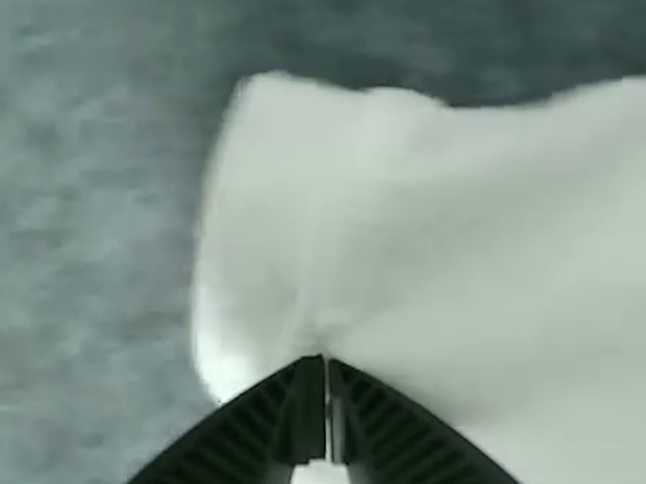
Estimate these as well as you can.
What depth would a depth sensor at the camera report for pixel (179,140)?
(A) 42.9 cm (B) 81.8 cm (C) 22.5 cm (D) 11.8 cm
D
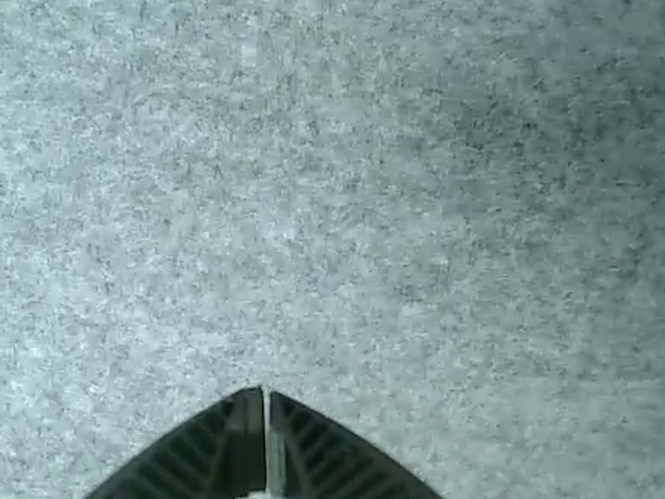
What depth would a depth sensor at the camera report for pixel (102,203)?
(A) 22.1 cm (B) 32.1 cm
A
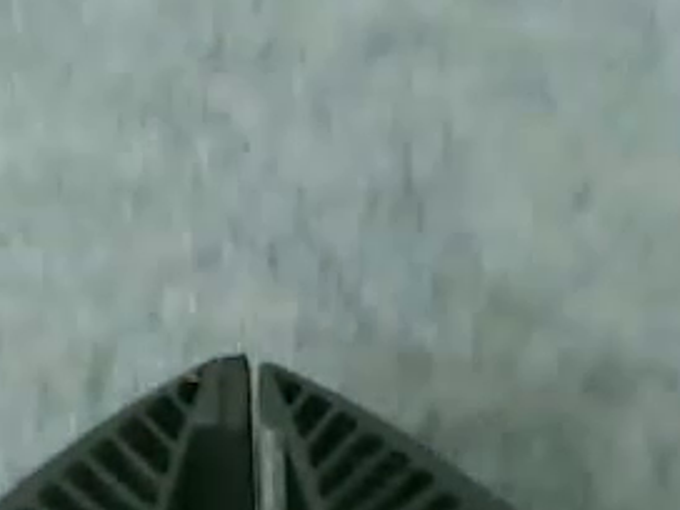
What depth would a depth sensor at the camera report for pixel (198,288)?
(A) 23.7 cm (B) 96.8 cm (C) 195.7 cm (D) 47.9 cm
A
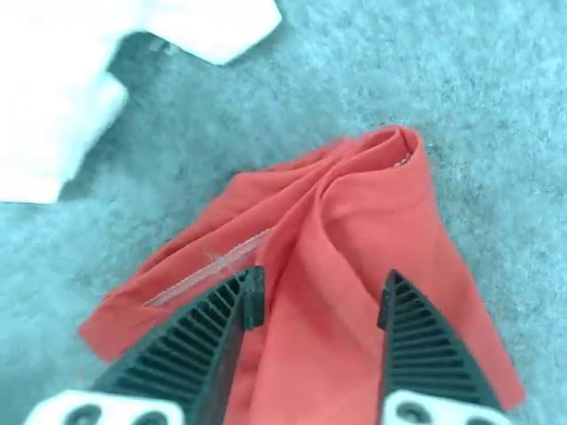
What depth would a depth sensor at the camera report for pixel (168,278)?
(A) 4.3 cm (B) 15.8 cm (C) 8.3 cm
B
